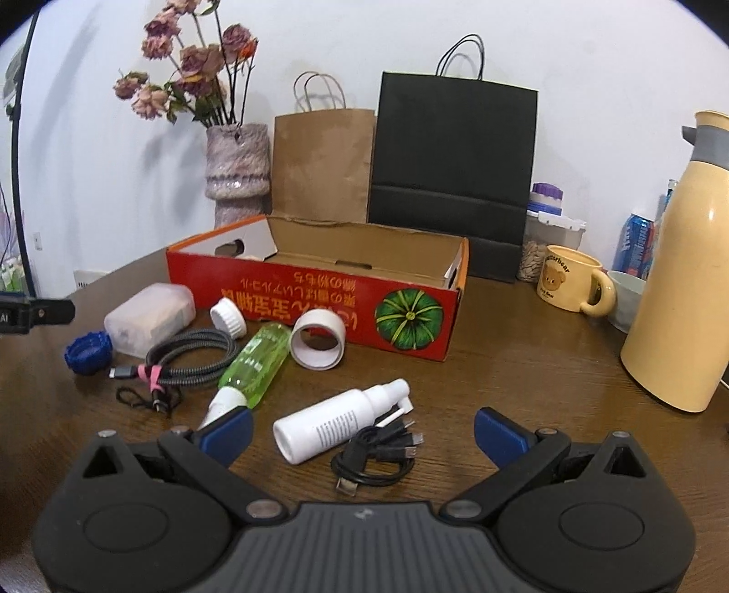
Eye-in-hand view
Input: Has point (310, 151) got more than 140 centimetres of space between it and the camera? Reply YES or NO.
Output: NO.
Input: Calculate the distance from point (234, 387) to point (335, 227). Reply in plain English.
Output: The segment joining point (234, 387) and point (335, 227) has a length of 35.3 centimetres.
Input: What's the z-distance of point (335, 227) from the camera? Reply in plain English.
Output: Relative to the camera, point (335, 227) sits at a depth of 50.4 centimetres.
